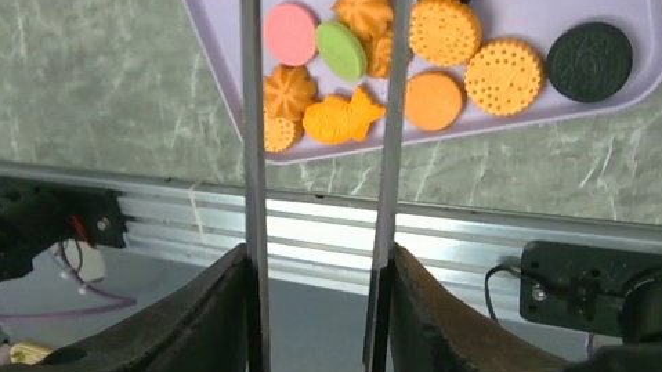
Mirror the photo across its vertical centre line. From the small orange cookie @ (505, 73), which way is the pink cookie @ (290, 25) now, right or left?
right

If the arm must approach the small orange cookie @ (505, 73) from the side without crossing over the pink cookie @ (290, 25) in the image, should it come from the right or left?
right

